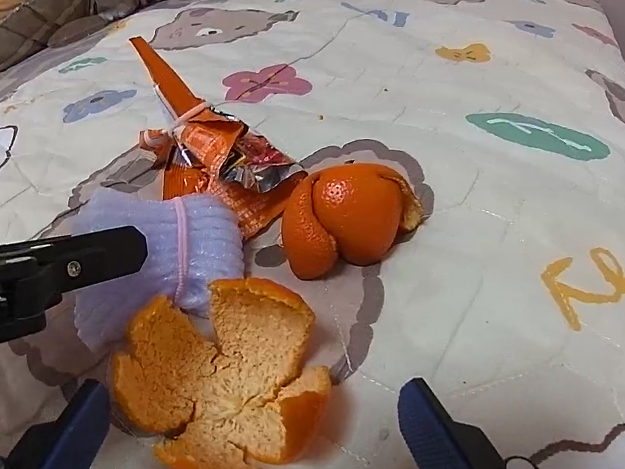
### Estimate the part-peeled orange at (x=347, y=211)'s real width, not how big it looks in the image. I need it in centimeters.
4.3

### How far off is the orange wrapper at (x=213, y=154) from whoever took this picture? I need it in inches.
7.3

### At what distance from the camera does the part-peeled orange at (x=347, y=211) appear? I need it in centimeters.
16.1

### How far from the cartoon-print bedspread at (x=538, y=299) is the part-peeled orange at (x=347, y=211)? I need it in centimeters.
8.8

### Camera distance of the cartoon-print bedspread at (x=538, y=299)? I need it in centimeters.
13.8

